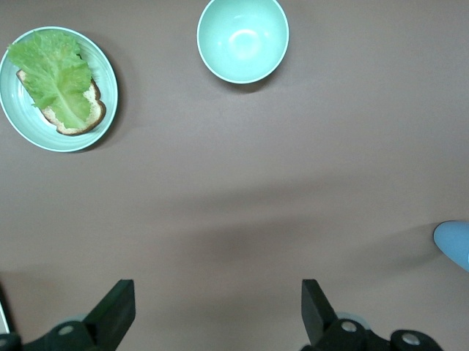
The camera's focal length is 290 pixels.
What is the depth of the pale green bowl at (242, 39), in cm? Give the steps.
Real size: about 13.6 cm
Edge pixels: (197, 42), (289, 42)
Apparent size = 289 - 197 = 92 px
Depth = focal length * real size / apparent size = 290 * 13.6 / 92 = 42.9 cm
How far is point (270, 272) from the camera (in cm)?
52.4
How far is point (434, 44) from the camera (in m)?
0.452
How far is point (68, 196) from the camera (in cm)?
51.5
